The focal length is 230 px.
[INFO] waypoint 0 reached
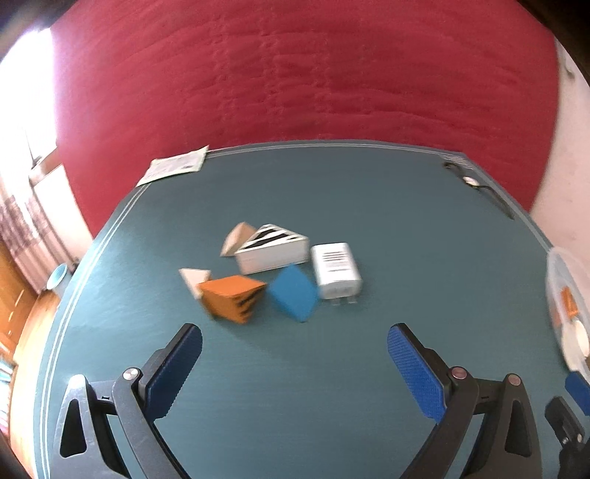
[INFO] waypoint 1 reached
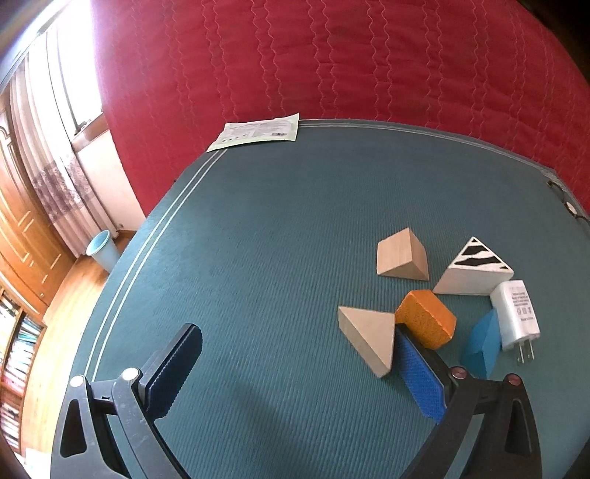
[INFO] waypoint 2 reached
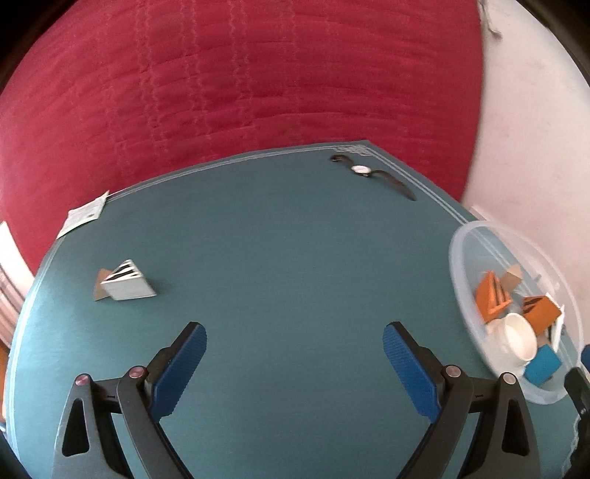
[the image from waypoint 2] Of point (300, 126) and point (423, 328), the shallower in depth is point (423, 328).
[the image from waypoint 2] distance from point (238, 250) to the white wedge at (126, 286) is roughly 0.124 m
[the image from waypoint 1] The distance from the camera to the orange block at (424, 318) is 0.089 m.
